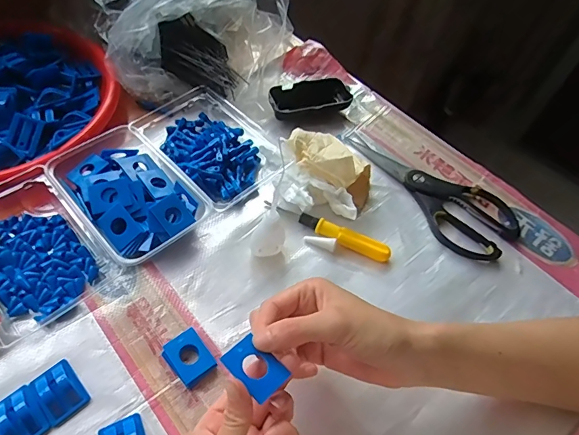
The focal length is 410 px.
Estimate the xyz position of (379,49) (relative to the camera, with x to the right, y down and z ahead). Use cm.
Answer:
(34.3, -65.1, 167.1)

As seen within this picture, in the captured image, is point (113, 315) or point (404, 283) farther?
point (404, 283)

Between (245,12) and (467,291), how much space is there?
462mm

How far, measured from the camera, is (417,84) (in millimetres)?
1796

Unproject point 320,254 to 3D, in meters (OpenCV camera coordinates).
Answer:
(0.032, 0.040, 0.447)

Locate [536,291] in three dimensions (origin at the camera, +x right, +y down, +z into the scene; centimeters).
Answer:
(25.9, 7.8, 46.4)

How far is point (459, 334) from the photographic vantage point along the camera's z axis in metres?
0.322

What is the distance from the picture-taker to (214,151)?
48.1cm

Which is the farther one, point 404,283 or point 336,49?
point 336,49

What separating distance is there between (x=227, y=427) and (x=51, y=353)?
7.62 inches

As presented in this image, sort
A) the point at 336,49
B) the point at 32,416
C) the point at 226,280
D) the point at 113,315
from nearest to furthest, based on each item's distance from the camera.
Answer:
the point at 32,416, the point at 113,315, the point at 226,280, the point at 336,49

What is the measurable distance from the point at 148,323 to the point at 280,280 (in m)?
0.137

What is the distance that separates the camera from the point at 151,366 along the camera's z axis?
13.98 inches

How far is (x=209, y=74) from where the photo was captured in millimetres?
552

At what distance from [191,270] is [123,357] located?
4.14 inches

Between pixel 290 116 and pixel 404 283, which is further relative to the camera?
pixel 290 116

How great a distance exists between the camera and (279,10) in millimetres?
594

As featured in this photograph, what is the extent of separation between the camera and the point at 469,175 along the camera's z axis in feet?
1.801

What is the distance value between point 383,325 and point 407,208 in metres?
0.235

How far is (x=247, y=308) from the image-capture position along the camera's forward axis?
0.403 meters

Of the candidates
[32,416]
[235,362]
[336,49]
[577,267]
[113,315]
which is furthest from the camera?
[336,49]

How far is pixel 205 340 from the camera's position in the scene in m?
0.373

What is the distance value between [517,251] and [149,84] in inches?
19.45
